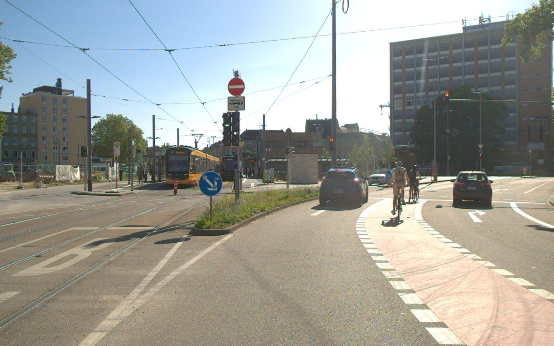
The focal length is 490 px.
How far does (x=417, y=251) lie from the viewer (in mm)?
9432

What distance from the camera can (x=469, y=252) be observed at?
9.45m

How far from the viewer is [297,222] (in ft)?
46.7

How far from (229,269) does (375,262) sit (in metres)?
2.52

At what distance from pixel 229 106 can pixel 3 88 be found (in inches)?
2157

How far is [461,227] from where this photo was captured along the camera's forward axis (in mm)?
13369

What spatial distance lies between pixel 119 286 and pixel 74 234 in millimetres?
5796

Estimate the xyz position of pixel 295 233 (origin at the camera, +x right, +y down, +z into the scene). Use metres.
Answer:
(0.45, 1.40, 11.81)

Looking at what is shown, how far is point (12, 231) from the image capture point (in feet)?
40.9

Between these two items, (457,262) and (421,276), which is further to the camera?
(457,262)

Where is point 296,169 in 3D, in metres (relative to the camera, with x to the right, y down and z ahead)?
(1.95, -0.36, 48.19)

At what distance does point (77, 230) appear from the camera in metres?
12.5

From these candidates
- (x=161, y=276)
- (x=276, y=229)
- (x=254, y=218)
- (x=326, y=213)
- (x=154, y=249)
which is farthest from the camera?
(x=326, y=213)

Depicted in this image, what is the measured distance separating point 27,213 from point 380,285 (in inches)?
627

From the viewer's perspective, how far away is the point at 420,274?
7523 millimetres

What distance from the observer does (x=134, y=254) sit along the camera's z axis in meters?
8.92

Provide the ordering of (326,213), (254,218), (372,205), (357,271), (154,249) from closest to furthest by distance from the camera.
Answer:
(357,271)
(154,249)
(254,218)
(326,213)
(372,205)

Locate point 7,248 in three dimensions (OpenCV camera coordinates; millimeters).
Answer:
(-5279, 1409, 9651)

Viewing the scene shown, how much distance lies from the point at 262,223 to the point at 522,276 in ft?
24.8

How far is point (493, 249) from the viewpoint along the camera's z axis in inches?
389

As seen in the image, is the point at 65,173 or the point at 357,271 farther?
the point at 65,173

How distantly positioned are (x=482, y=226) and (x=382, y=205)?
731 centimetres

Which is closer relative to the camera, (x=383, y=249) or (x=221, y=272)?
(x=221, y=272)
